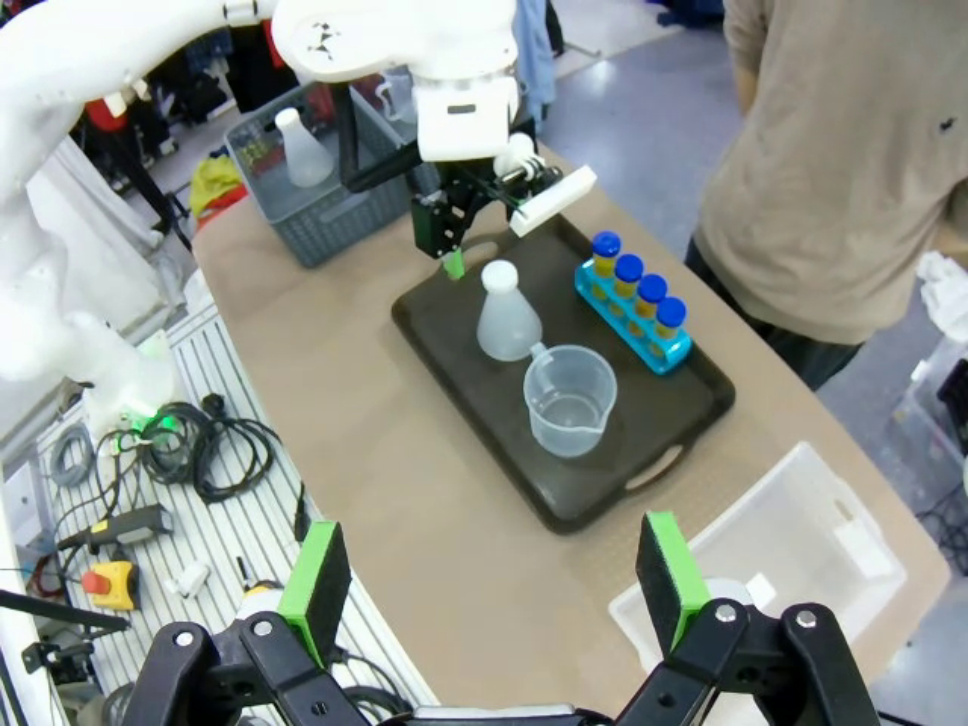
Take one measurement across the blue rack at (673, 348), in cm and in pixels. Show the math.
Physical size ≈ 17.4 cm
Opposite edges: (583, 264), (680, 361)
Size in pixels = sqrt((680 - 583)^2 + (361 - 264)^2) = 137 px
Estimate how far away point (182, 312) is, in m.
1.944
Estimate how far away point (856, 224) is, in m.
0.545
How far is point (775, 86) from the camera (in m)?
0.540
